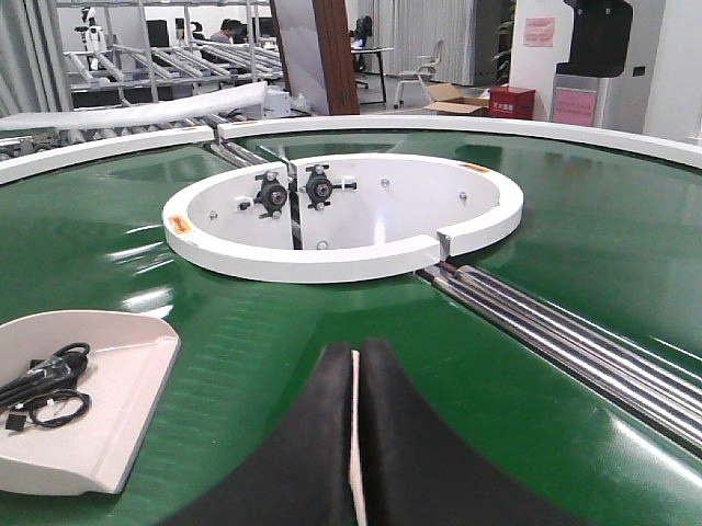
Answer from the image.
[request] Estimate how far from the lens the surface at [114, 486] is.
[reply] 16.6 in
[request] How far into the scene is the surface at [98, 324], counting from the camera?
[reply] 23.2 in
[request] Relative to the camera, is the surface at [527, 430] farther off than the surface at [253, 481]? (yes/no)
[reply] yes
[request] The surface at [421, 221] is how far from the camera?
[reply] 47.4 in
